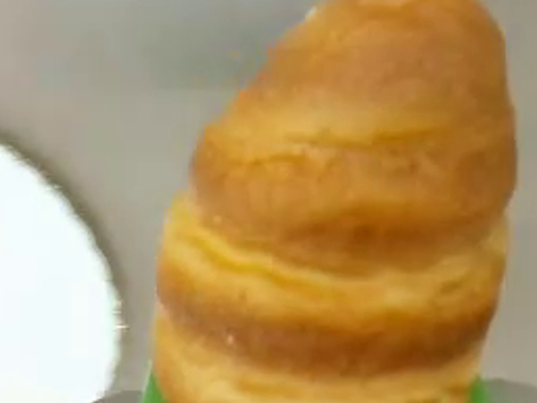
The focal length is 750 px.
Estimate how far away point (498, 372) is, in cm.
40.3
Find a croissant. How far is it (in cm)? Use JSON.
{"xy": [333, 249], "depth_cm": 10.3}
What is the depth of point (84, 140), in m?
0.356
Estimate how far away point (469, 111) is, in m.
0.103
